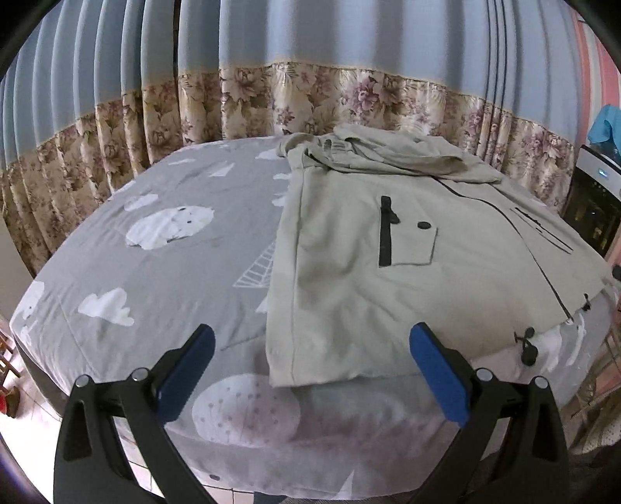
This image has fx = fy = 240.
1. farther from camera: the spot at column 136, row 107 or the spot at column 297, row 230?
The spot at column 136, row 107.
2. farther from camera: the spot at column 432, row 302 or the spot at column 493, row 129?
The spot at column 493, row 129.
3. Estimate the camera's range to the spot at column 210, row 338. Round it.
Roughly 10 cm.
